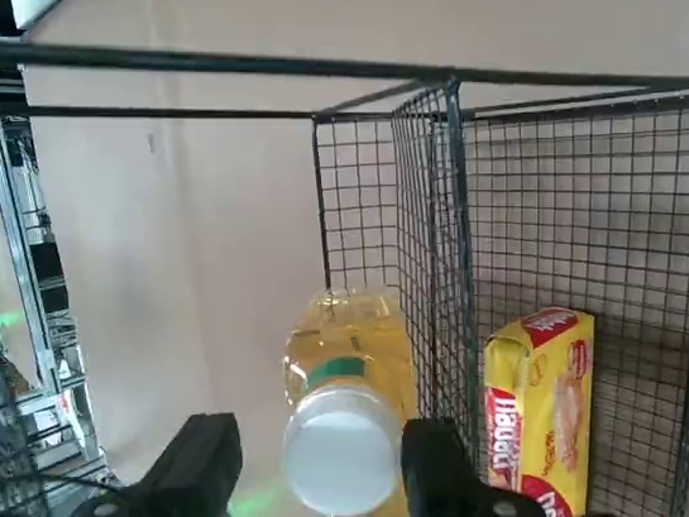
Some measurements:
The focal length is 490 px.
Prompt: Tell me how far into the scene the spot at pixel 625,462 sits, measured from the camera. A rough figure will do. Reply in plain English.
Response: From where the picture was taken, the spot at pixel 625,462 is about 0.36 m away.

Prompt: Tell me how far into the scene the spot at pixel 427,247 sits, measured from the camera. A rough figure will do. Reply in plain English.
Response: From where the picture was taken, the spot at pixel 427,247 is about 0.45 m away.

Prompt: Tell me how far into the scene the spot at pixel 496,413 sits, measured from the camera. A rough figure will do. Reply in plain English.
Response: From where the picture was taken, the spot at pixel 496,413 is about 0.31 m away.

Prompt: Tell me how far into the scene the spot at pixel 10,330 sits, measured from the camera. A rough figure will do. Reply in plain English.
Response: From where the picture was taken, the spot at pixel 10,330 is about 2.14 m away.

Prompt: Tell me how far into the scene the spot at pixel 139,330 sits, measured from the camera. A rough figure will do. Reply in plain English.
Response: From where the picture was taken, the spot at pixel 139,330 is about 1.02 m away.

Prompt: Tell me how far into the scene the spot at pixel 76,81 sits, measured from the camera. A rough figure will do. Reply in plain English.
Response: From where the picture was taken, the spot at pixel 76,81 is about 1.00 m away.

